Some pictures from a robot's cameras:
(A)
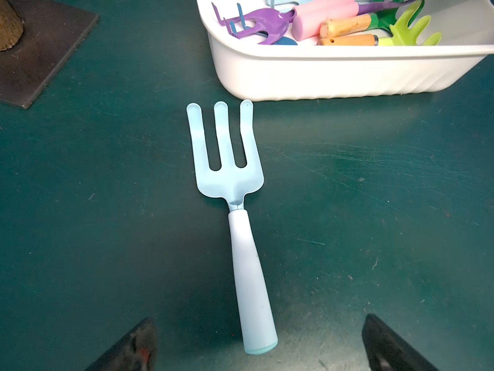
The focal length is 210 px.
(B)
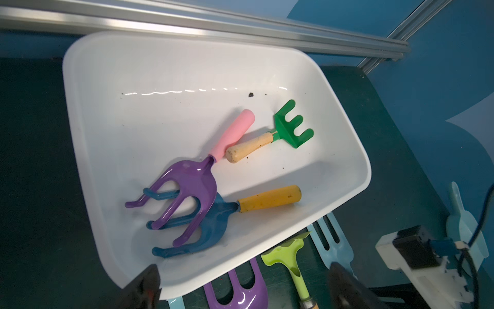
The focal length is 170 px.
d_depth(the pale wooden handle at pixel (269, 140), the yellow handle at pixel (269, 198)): 4cm
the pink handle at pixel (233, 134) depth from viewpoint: 25cm
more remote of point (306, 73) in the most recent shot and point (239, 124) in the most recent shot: point (306, 73) in the most recent shot
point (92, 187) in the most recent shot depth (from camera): 13cm
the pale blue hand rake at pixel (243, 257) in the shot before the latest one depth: 16cm
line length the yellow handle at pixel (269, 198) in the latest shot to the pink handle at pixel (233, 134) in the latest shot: 10cm
